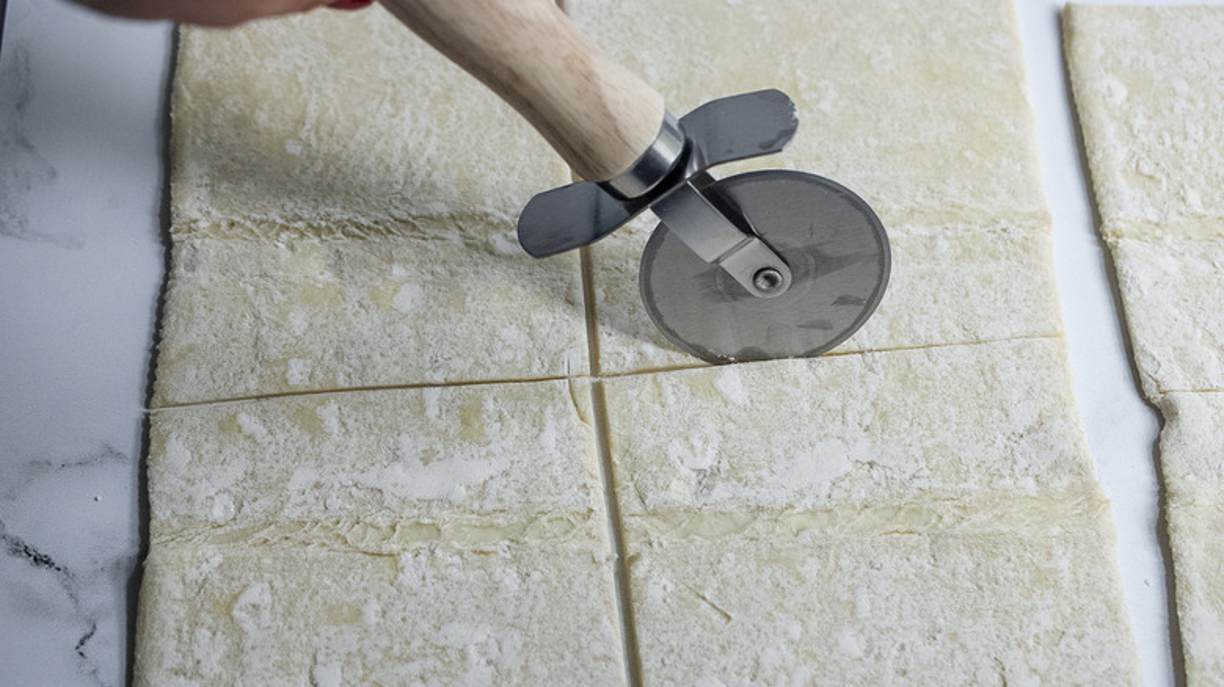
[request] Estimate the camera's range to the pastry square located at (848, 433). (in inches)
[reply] Roughly 15.5 inches
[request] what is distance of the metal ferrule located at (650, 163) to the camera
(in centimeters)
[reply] Roughly 32.5 centimeters
